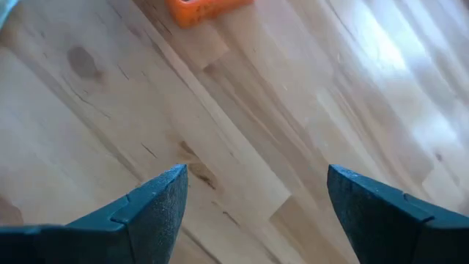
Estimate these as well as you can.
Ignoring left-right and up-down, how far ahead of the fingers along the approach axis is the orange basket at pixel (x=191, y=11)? About 97 mm, forward only.
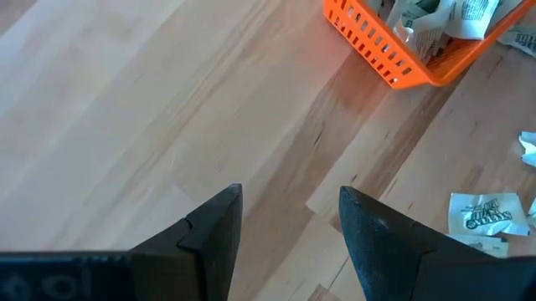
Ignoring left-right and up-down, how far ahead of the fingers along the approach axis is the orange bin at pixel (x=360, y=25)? About 108 mm, forward only.
